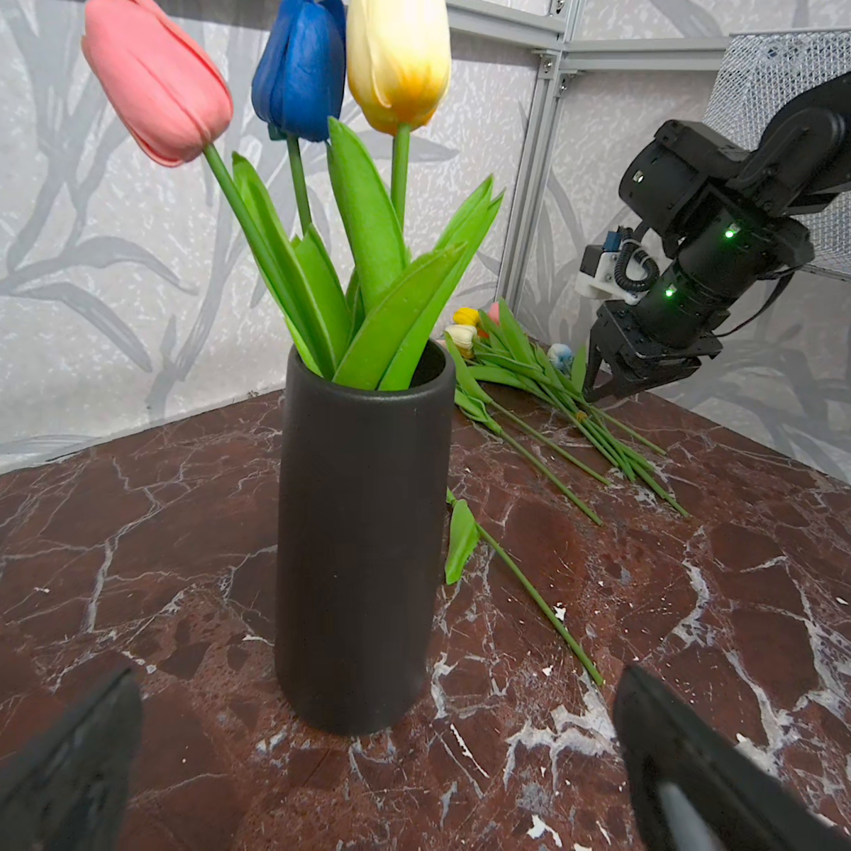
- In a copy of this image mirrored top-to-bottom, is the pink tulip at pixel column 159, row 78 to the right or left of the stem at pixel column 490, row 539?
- Left
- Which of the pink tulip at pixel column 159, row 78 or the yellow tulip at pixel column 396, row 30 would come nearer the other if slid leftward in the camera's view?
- The yellow tulip
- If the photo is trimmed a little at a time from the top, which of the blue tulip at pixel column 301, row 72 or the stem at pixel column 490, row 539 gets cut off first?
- The blue tulip
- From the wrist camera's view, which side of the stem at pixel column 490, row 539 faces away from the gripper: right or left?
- Right
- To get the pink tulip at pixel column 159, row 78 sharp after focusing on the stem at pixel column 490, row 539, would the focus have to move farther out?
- No
